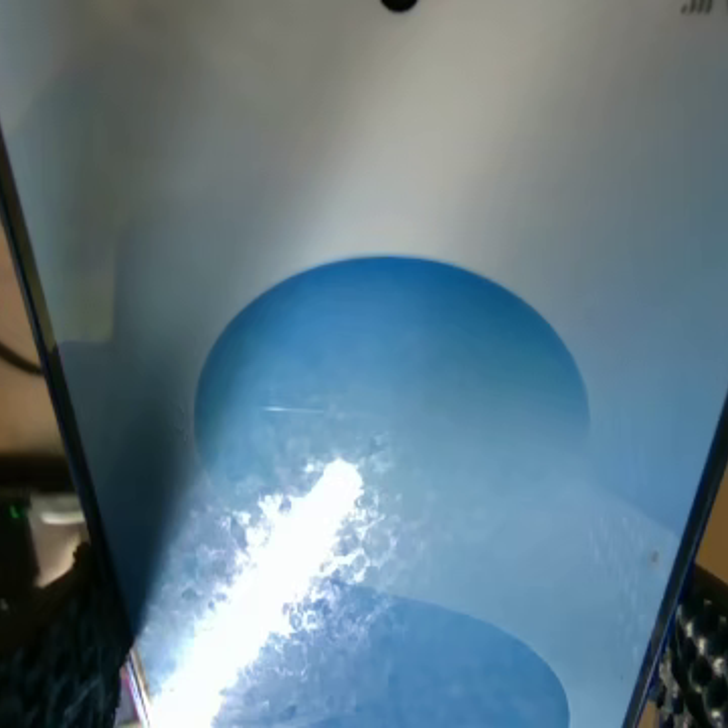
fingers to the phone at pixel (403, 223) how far The phone at pixel (403, 223) is 6cm away.
